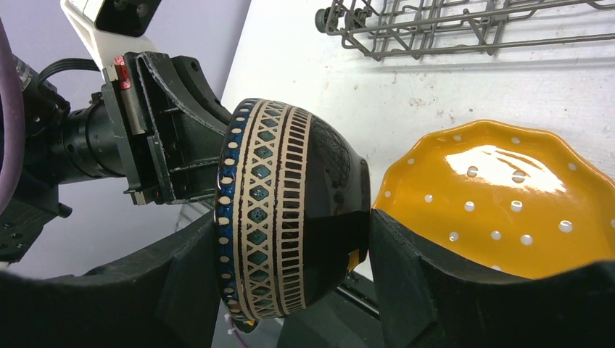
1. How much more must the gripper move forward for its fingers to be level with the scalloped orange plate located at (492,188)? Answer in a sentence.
The along-axis distance from the fingertips to the scalloped orange plate located at (492,188) works out to 8.1 centimeters.
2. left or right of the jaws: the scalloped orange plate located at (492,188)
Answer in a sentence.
In this image, the scalloped orange plate located at (492,188) sits on the gripper's right.
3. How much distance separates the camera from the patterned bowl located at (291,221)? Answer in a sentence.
In this image, the depth of the patterned bowl located at (291,221) is roughly 11.4 centimeters.
